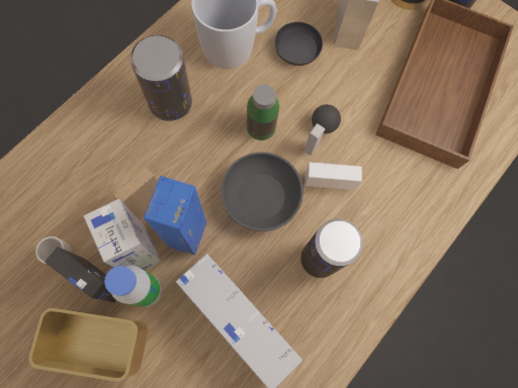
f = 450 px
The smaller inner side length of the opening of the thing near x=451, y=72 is 0.123 metres.
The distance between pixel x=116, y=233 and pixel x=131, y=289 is 0.062 metres.
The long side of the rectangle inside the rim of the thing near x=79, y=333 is 0.108 metres.
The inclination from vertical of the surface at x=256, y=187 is 90 degrees.
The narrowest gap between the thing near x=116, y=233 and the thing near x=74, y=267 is 0.019 metres.
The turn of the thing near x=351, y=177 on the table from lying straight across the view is 4 degrees.
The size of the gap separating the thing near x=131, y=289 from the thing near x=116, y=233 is 0.004 metres.
